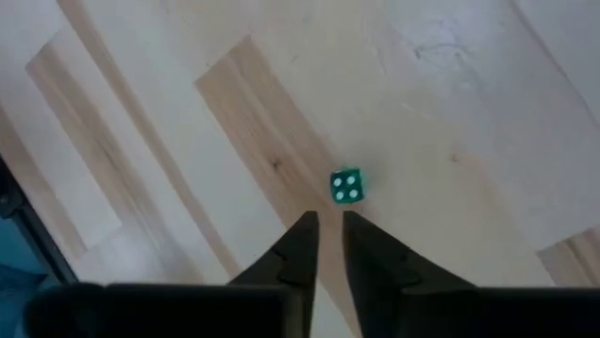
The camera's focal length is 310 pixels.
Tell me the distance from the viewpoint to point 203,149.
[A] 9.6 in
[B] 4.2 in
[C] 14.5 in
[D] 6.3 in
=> D
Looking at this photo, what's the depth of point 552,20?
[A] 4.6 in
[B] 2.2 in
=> A
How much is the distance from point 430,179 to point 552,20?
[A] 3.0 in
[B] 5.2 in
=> A
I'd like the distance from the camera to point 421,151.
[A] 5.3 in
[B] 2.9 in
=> A
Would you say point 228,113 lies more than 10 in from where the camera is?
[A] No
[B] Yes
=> A
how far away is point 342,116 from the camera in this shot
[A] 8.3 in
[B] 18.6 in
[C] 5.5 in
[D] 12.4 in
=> C
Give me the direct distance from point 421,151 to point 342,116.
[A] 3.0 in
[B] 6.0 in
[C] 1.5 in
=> C
